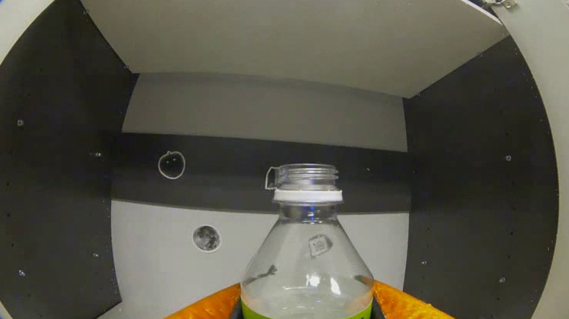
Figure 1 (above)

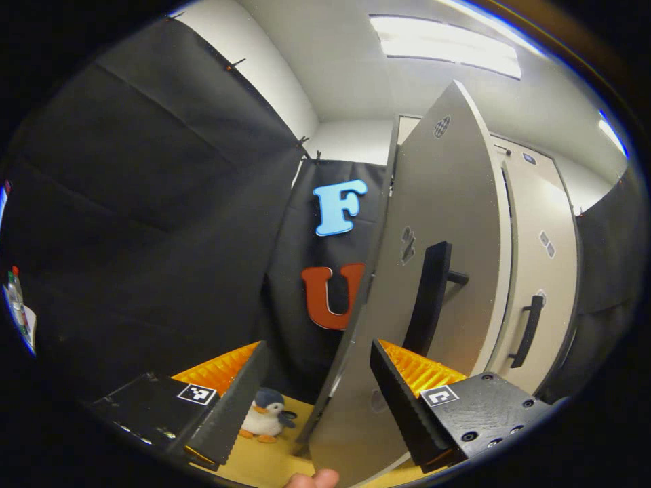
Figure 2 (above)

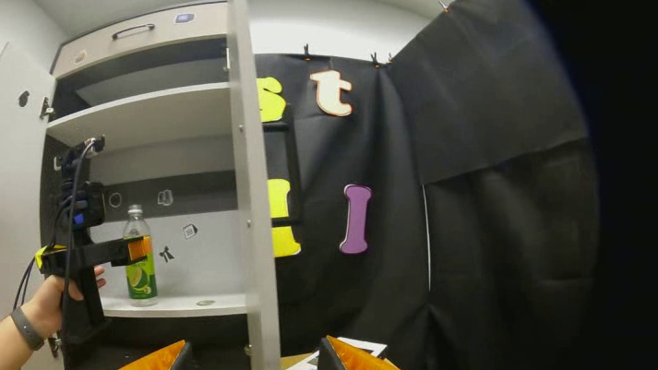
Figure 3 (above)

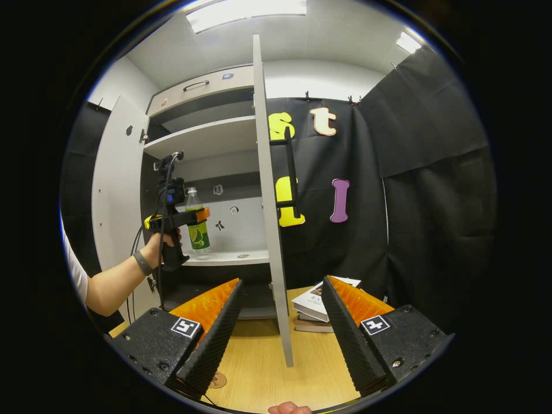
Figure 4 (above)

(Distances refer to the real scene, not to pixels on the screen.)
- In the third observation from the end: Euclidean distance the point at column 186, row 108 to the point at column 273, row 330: 92.3 cm
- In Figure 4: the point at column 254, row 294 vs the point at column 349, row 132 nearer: The point at column 254, row 294
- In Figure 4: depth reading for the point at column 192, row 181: 69.3 cm
